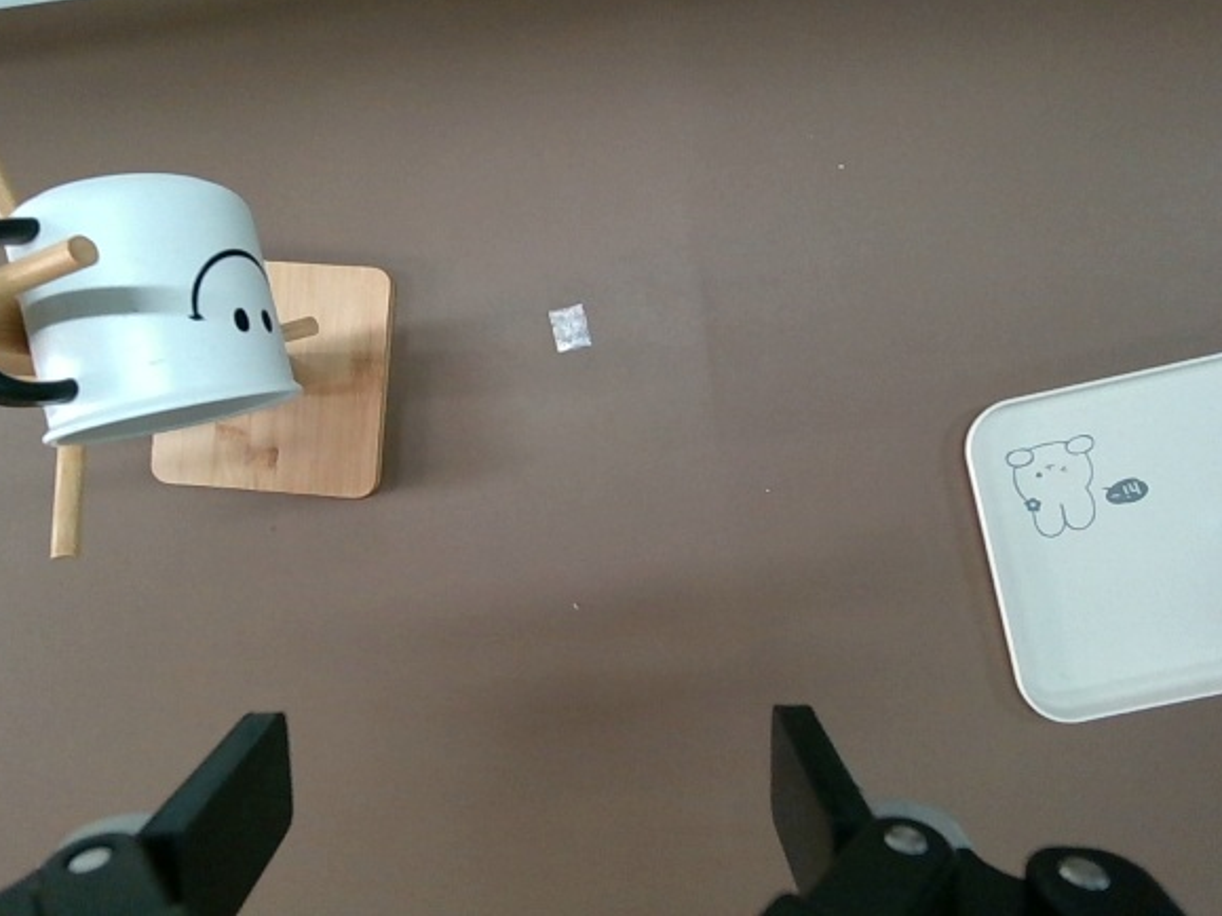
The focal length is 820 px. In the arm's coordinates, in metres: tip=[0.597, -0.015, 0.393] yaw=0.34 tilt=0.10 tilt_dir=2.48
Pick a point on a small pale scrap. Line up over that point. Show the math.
Small pale scrap: pixel (568, 323)
Where the gripper would land: (607, 508)
Error right in the picture ≈ -0.024 m
Error up in the picture ≈ 0.127 m
Picture right, in the arm's axes = (cos(yaw), sin(yaw)) = (cos(0.34), sin(0.34)) = (0.943, 0.333)
Picture up, in the arm's axes = (-sin(yaw), cos(yaw)) = (-0.333, 0.943)
Move = error right * picture right + error up * picture up = -0.024 * (0.943, 0.333) + 0.127 * (-0.333, 0.943) = (-0.065, 0.112) m
Target = tip + move = (0.597, -0.015) + (-0.065, 0.112) = (0.532, 0.097) m
Length of the move = sqrt((-0.065)^2 + 0.112^2) = 0.129 m
Already lined up (within 0.02 m)? 0.129 >= 0.02, so no
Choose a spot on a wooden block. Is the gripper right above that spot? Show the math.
Wooden block: pixel (319, 442)
Where the gripper would land: (607, 508)
Error right in the picture ≈ -0.200 m
Error up in the picture ≈ 0.050 m
Picture right, in the arm's axes = (cos(yaw), sin(yaw)) = (cos(0.34), sin(0.34)) = (0.943, 0.333)
Picture up, in the arm's axes = (-sin(yaw), cos(yaw)) = (-0.333, 0.943)
Move = error right * picture right + error up * picture up = -0.200 * (0.943, 0.333) + 0.050 * (-0.333, 0.943) = (-0.205, -0.019) m
Target = tip + move = (0.597, -0.015) + (-0.205, -0.019) = (0.392, -0.034) m
Length of the move = sqrt((-0.205)^2 + (-0.019)^2) = 0.206 m
Lined up (within 0.02 m)? 0.206 >= 0.02, so no
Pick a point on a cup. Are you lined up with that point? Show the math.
Cup: pixel (155, 340)
Where the gripper would land: (607, 508)
Error right in the picture ≈ -0.149 m
Error up in the picture ≈ 0.093 m
Picture right, in the arm's axes = (cos(yaw), sin(yaw)) = (cos(0.34), sin(0.34)) = (0.943, 0.333)
Picture up, in the arm's axes = (-sin(yaw), cos(yaw)) = (-0.333, 0.943)
Move = error right * picture right + error up * picture up = -0.149 * (0.943, 0.333) + 0.093 * (-0.333, 0.943) = (-0.171, 0.038) m
Target = tip + move = (0.597, -0.015) + (-0.171, 0.038) = (0.426, 0.023) m
Length of the move = sqrt((-0.171)^2 + 0.038^2) = 0.175 m
Lined up (within 0.02 m)? 0.175 >= 0.02, so no
